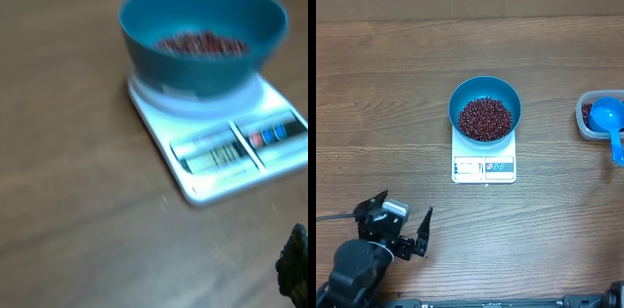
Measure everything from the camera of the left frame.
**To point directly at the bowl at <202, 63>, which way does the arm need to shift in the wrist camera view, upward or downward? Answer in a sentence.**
In image space, the end effector points at the bowl at <202, 63> after moving up.

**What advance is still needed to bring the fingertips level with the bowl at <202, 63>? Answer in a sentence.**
Moving straight along its axis, the tool tip reaches the level of the bowl at <202, 63> after 19.1 cm.

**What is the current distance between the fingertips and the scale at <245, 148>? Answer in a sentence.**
The distance from the fingertips to the scale at <245, 148> is 23.1 cm.

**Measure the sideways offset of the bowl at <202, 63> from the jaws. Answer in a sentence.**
The left/right gap between the gripper fingers and the bowl at <202, 63> measures 5.2 cm to the right.

